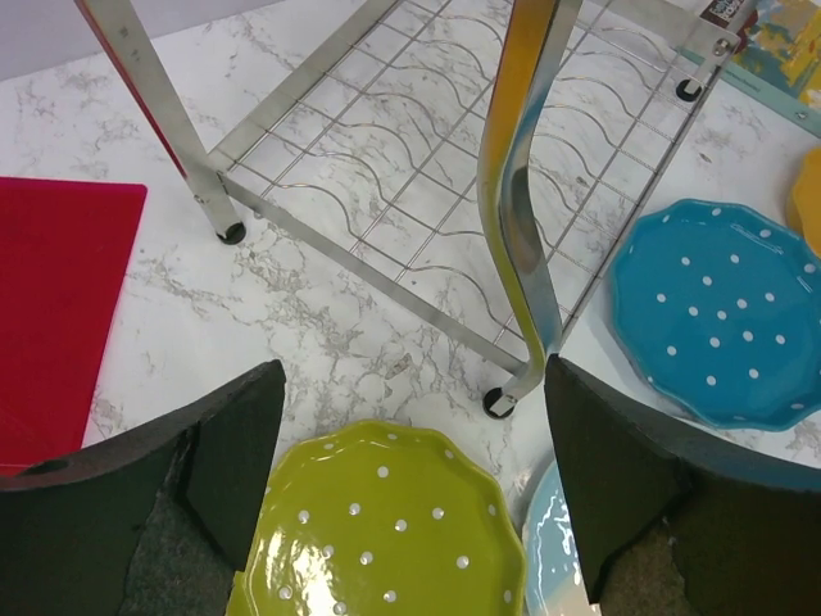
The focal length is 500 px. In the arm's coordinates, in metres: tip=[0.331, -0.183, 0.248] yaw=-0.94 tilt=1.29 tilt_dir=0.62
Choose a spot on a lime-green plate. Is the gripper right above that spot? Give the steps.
Lime-green plate: at (385, 526)
Where the gripper would land: (402, 461)
Error right in the picture ≈ -0.011 m
Error up in the picture ≈ -0.043 m
Picture right, in the arm's axes = (cos(yaw), sin(yaw)) = (cos(-0.94), sin(-0.94)) = (0.590, -0.808)
Picture up, in the arm's axes = (-sin(yaw), cos(yaw)) = (0.808, 0.590)
Move = error right * picture right + error up * picture up = -0.011 * (0.590, -0.808) + (-0.043) * (0.808, 0.590) = (-0.041, -0.016) m
Goal = tip + move = (0.331, -0.183) + (-0.041, -0.016) = (0.290, -0.199) m
Distance to move = sqrt((-0.041)^2 + (-0.016)^2) = 0.044 m
Lined up (within 0.02 m)? 0.044 >= 0.02, so no
